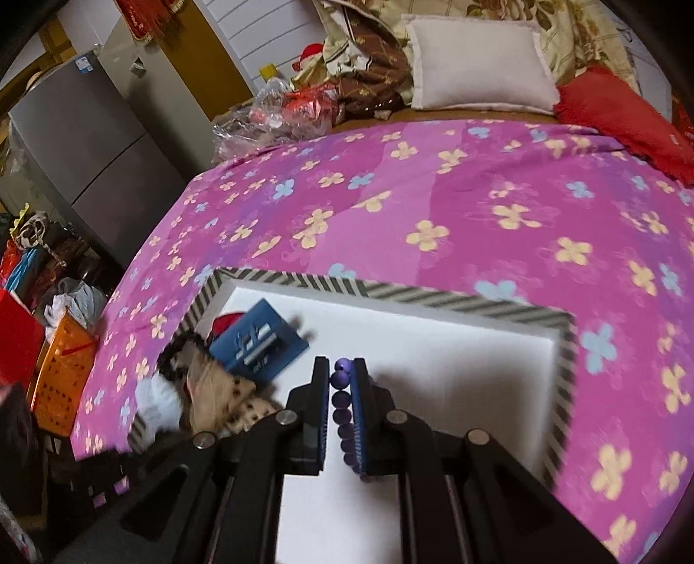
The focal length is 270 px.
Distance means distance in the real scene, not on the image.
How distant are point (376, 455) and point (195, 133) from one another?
170.7 cm

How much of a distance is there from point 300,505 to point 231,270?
232 millimetres

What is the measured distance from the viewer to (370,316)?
0.208 metres

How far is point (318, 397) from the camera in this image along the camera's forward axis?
0.300ft

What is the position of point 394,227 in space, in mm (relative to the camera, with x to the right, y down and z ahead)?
(61, -70, 256)

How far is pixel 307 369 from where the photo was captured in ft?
0.667

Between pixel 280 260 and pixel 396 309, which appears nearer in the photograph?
pixel 396 309

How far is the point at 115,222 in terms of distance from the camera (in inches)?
34.48

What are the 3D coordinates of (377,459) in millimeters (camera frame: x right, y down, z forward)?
(12, 47, 66)

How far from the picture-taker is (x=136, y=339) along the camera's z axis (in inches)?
13.90

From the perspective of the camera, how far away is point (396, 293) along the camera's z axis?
18.0cm

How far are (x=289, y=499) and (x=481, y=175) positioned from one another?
0.360 meters

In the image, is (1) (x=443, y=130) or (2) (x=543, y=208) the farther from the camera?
(1) (x=443, y=130)

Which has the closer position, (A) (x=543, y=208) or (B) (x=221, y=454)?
(B) (x=221, y=454)

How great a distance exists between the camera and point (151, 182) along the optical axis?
3.289 feet

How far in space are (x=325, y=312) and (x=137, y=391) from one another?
0.655ft

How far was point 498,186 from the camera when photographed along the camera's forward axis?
235 mm
